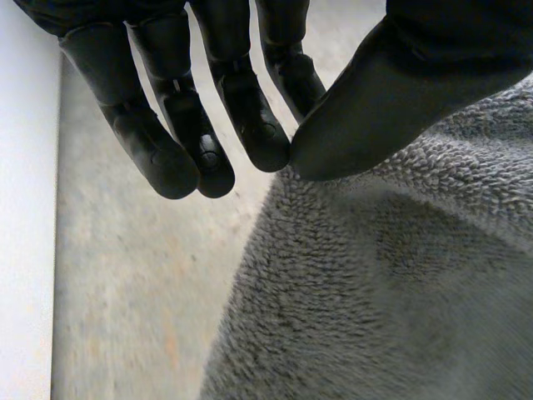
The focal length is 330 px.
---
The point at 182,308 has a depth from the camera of 25.0 in.
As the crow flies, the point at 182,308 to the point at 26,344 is 10.9 in.
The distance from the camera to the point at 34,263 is 25.7 in.
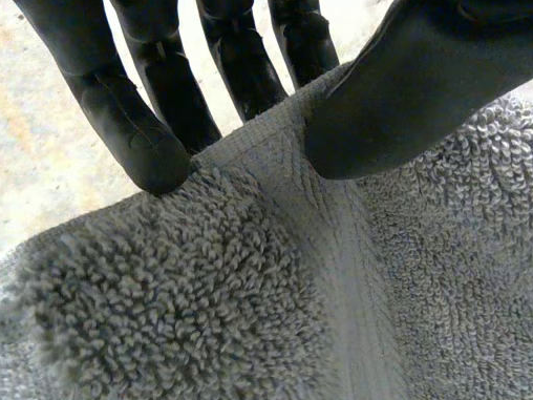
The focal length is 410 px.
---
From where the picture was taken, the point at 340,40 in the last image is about 29.4 in away.
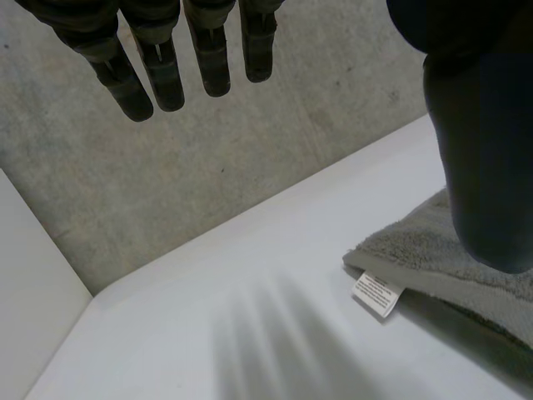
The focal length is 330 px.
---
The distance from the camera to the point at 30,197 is 24.1 in.
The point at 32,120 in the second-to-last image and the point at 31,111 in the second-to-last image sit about 0.6 in from each other.
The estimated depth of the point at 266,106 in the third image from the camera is 26.7 in.
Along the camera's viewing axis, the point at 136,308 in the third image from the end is 25.3 in out.
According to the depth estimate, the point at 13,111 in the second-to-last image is 24.9 in from the camera.
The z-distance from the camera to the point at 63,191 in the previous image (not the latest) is 24.8 in.
